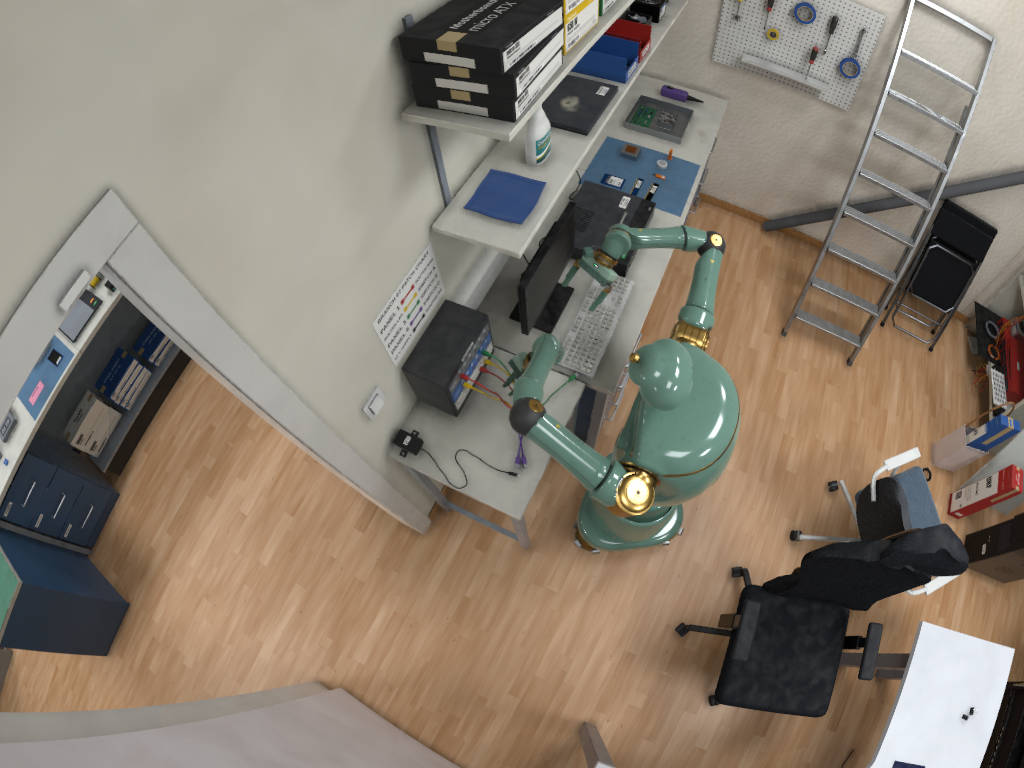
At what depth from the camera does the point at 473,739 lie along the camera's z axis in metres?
1.942

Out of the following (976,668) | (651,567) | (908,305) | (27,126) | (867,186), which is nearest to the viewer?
(27,126)

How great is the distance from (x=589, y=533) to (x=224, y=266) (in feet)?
5.790

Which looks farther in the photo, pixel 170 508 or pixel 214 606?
pixel 170 508

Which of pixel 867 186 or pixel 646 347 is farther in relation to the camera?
pixel 867 186

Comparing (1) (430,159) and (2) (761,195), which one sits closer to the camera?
(1) (430,159)

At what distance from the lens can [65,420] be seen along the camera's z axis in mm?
2469

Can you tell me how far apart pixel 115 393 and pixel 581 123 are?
292.3 centimetres

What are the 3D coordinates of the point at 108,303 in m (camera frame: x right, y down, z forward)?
(-2.128, -0.424, 2.107)

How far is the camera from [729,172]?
290.7 cm

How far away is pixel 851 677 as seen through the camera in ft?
6.164

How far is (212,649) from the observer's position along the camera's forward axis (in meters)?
2.144

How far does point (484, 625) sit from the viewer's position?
7.156 ft

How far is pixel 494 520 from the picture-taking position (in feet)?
7.867

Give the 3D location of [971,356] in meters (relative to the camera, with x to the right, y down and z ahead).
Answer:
(3.199, -0.191, 2.569)

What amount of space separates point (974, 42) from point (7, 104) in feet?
10.579

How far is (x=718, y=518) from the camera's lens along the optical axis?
231.7 cm

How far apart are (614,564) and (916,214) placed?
2733 millimetres

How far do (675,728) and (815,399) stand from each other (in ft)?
6.166

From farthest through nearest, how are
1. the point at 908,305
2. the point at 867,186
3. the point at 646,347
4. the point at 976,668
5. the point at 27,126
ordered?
the point at 908,305, the point at 867,186, the point at 976,668, the point at 646,347, the point at 27,126

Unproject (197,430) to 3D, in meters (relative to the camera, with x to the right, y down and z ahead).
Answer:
(-1.905, 0.282, 2.707)

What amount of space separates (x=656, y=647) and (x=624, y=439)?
1.382m

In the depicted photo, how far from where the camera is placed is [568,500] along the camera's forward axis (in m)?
2.417
